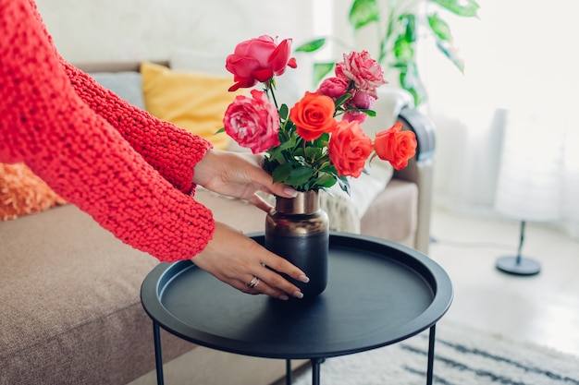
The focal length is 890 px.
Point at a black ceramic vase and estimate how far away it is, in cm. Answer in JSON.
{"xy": [301, 238], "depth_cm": 145.7}
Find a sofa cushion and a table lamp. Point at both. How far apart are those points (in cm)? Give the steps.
Sofa cushion: pixel (188, 100), depth ≈ 234.9 cm
Table lamp: pixel (528, 179), depth ≈ 253.1 cm
Offset in the image plane ≈ 96.9 cm
Depth offset = 253.1 − 234.9 = 18.2 cm
Distance = √(offset in the image plane² + depth offset²) = √(96.9² + 18.2²) = 98.6 cm
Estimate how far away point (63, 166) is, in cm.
131.7
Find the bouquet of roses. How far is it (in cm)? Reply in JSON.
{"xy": [310, 119], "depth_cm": 135.9}
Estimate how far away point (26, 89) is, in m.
1.278
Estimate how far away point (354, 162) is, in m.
1.359
